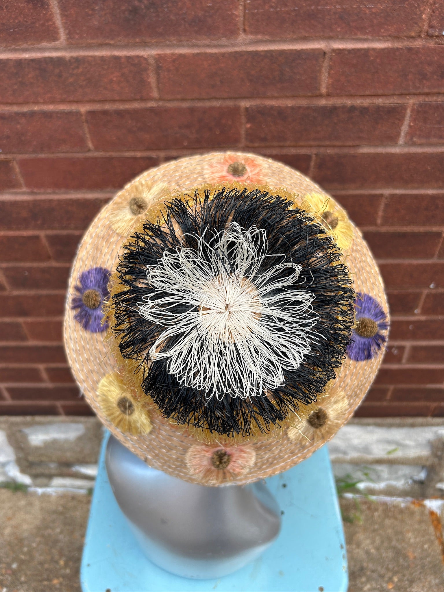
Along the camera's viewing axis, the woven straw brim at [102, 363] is 50.8 cm out.
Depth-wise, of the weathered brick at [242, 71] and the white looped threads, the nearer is the white looped threads.
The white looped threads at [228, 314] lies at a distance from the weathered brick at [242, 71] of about 36.0 cm.
